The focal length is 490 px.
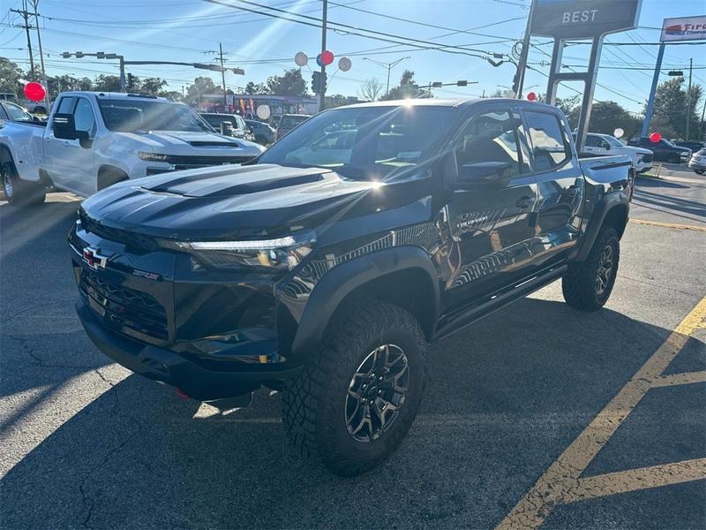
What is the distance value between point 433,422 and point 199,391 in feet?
4.86

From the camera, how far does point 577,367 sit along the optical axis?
3.71 meters

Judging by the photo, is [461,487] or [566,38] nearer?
[461,487]

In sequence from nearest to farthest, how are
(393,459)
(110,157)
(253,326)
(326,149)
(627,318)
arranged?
1. (253,326)
2. (393,459)
3. (326,149)
4. (627,318)
5. (110,157)

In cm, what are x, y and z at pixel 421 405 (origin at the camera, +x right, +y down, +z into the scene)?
(44, 90, 314)

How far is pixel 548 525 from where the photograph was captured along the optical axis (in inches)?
86.6

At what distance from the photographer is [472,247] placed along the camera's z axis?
2918mm

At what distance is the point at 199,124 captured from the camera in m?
7.92

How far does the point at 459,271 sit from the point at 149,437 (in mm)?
1971

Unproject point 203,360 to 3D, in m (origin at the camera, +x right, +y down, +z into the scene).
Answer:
(-0.63, 0.40, 2.05)

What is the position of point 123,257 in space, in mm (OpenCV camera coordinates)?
(-1036, -34, 2213)

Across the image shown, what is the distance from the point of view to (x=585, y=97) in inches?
471

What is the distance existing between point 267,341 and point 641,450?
7.25ft

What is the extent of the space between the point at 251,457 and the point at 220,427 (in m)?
0.34

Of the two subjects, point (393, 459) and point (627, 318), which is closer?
point (393, 459)

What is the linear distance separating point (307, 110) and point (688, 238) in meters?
63.6

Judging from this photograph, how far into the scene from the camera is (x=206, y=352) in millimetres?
2037

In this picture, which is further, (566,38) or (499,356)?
(566,38)

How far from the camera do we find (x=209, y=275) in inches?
79.4

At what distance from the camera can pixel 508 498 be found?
92.9 inches

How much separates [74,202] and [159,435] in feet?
28.1

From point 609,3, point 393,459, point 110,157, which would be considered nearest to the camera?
point 393,459

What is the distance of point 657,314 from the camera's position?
195 inches
